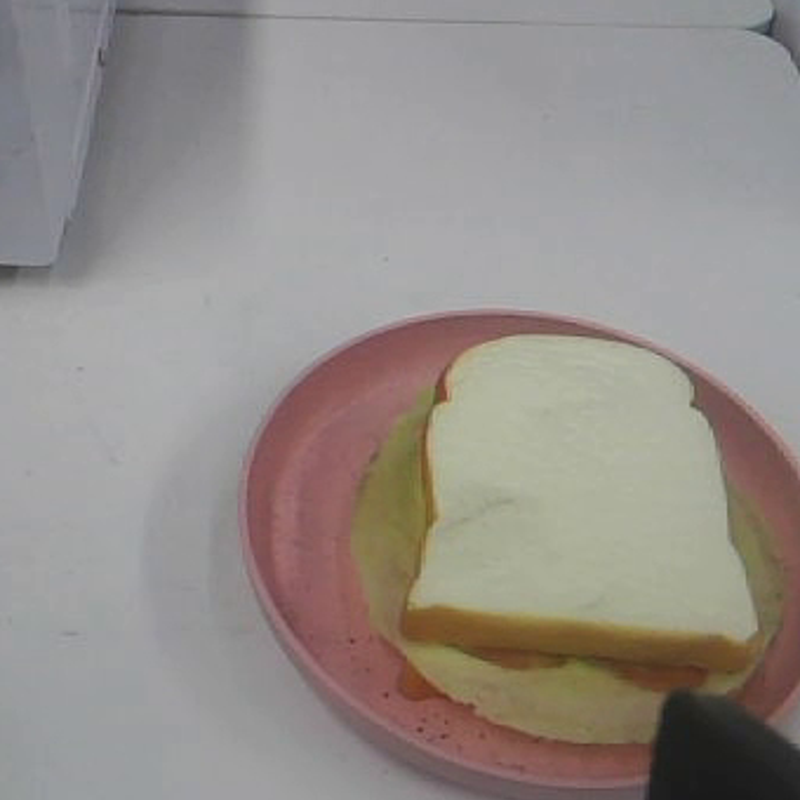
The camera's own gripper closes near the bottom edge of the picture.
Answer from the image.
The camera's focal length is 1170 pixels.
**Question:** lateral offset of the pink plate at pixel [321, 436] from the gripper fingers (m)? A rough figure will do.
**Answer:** 0.01 meters right.

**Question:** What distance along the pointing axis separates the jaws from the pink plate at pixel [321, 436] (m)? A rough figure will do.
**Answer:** 0.33 meters.

